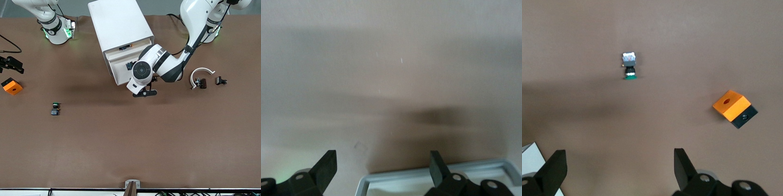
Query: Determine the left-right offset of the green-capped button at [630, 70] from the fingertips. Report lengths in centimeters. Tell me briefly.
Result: Probably 0.8 centimeters right.
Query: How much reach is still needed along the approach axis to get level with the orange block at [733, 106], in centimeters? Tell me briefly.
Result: Roughly 32.1 centimeters ahead of the tips.
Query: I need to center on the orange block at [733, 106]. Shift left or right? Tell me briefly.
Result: right
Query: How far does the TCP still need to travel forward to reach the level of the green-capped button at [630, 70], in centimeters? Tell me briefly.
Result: 37.5 centimeters from the fingertips.
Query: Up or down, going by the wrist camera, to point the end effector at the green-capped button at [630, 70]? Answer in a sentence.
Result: The answer is up.
